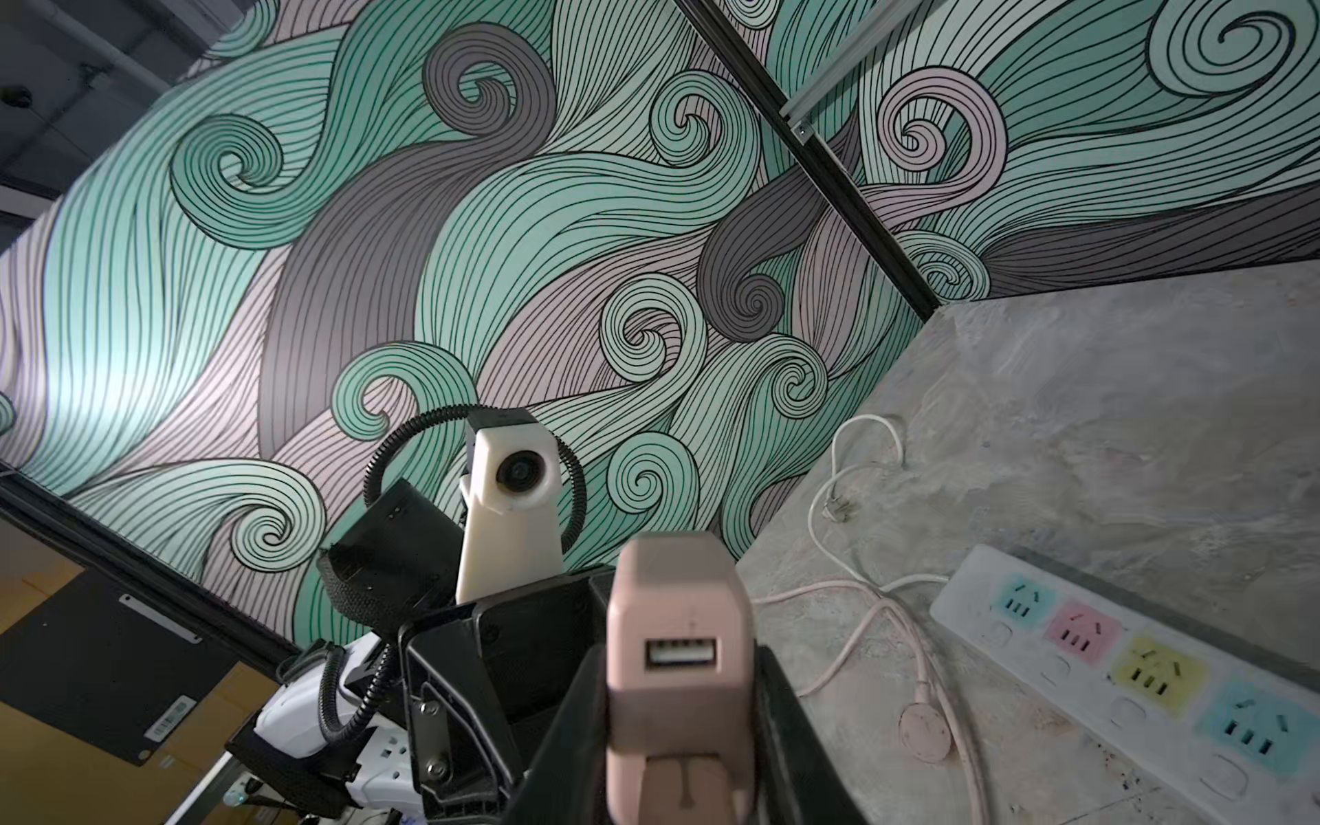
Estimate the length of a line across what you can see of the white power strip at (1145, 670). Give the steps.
Actual size ≈ 7.8 cm
Edges: (1111, 747), (1166, 626)
Size in the image = √((1166 − 1111)² + (747 − 626)²) = 133 px
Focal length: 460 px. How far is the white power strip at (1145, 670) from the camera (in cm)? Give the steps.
Depth = focal length × actual size / size in the image = 460 × 7.8 / 133 = 27.0 cm
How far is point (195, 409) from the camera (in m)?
0.59
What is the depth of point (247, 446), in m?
0.61
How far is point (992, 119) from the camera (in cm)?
53.1
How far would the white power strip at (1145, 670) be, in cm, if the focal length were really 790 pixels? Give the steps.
Depth = focal length × actual size / size in the image = 790 × 7.8 / 133 = 46.3 cm
